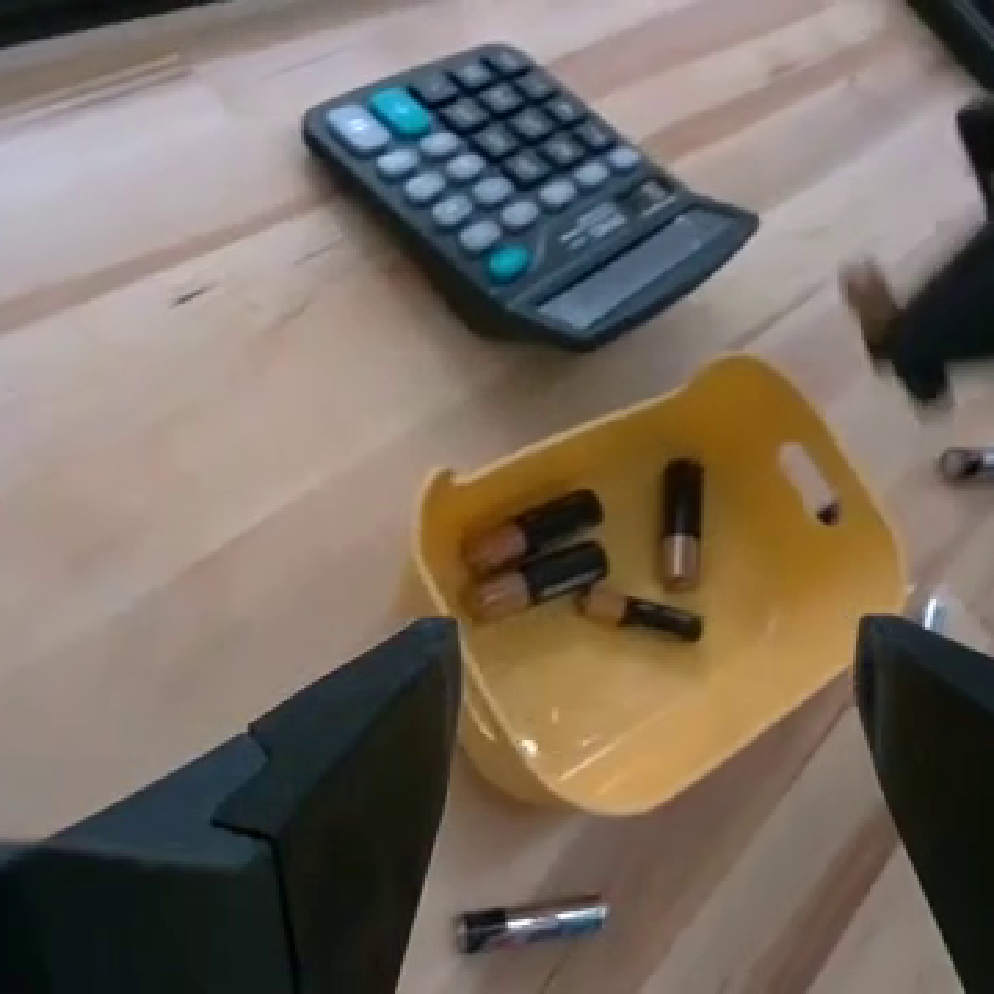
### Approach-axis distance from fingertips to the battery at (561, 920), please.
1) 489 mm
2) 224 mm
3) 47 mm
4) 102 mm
4) 102 mm

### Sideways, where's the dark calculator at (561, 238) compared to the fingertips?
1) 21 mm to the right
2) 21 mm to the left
2) 21 mm to the left

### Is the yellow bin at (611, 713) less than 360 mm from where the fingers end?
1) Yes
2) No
1) Yes

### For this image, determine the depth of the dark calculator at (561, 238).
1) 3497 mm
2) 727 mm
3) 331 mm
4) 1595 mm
3) 331 mm

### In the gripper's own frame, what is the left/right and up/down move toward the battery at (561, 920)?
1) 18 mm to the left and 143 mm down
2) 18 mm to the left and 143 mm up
1) 18 mm to the left and 143 mm down

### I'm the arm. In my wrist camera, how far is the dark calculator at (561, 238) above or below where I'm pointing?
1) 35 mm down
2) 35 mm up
2) 35 mm up

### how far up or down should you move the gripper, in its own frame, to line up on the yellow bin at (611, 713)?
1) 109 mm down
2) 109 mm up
1) 109 mm down

